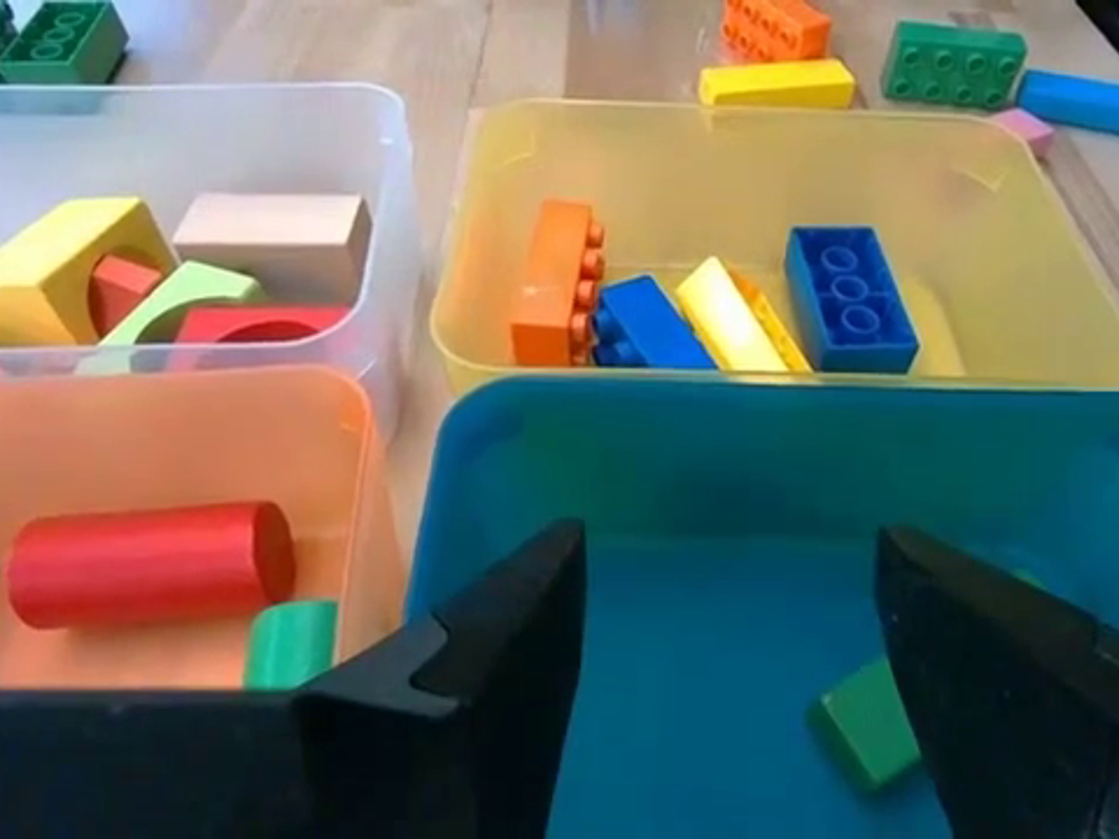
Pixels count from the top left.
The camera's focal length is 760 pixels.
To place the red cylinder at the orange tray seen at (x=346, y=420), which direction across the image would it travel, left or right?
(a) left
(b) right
b
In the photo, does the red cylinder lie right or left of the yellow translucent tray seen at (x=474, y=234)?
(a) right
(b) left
b
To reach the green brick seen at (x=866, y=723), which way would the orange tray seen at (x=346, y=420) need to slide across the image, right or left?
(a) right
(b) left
a
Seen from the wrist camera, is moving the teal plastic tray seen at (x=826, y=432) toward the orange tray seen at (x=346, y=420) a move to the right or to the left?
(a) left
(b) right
a
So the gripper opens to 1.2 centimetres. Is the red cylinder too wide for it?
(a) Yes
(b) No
a
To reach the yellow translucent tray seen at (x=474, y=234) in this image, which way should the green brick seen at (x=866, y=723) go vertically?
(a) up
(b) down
a
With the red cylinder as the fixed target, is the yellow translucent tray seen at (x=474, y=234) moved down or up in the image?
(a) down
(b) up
a
